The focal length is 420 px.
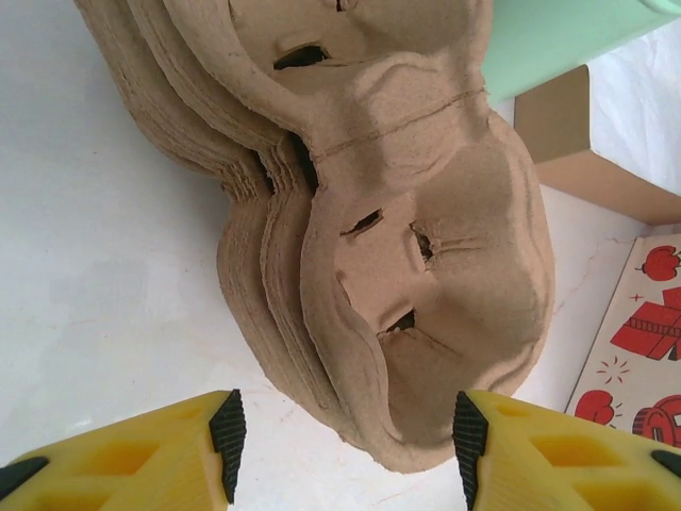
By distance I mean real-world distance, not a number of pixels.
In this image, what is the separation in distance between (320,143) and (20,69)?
0.146 metres

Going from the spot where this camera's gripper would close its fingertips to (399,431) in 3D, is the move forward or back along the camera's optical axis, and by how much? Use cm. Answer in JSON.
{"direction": "forward", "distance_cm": 3.0}

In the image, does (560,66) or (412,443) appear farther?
(560,66)

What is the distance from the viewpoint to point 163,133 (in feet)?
0.423

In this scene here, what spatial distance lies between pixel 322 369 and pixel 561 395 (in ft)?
0.901

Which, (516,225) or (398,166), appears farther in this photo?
(516,225)

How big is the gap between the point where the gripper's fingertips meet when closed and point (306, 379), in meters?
0.029

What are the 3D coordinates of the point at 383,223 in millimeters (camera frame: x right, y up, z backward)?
(17, 12, -164)

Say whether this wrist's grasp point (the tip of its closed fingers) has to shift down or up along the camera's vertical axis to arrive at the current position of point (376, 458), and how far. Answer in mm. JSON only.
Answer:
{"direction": "down", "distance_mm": 23}

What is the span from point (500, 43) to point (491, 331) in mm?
122

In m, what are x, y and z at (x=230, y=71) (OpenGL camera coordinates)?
(-0.024, 0.039, -0.089)

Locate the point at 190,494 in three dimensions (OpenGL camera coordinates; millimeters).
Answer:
(-24, -38, -66)

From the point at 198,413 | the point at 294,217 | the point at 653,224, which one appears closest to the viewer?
the point at 198,413

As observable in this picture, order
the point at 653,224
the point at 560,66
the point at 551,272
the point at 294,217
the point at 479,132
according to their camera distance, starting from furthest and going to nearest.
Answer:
the point at 653,224 > the point at 560,66 > the point at 551,272 > the point at 479,132 > the point at 294,217

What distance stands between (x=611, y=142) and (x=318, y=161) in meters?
0.260

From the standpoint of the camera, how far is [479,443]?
0.257 feet

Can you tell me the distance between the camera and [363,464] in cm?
22.9

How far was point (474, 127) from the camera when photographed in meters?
0.136

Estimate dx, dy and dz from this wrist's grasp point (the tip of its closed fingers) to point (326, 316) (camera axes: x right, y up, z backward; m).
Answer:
(-0.005, 0.020, -0.010)

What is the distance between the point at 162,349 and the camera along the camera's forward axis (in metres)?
0.185

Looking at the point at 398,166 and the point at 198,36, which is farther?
the point at 398,166

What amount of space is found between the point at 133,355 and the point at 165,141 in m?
0.098

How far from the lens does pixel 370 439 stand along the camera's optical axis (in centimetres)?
11.4

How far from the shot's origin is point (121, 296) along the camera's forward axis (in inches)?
7.02

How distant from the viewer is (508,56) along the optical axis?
0.184 metres

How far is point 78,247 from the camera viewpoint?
0.172 m

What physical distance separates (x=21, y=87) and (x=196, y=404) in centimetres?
16.1
